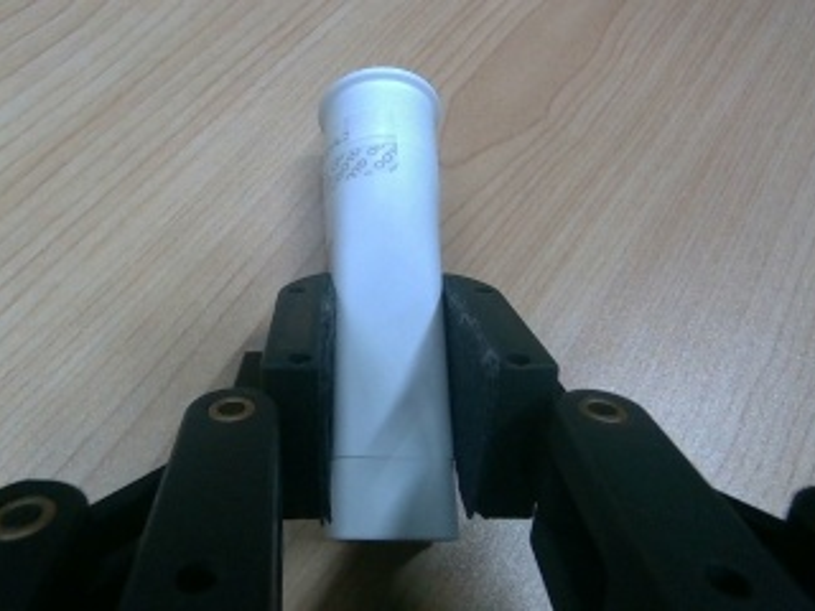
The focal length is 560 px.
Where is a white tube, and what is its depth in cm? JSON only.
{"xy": [390, 464], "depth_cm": 8.3}
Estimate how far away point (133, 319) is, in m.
0.116
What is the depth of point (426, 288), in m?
0.092
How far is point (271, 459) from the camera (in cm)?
6.3
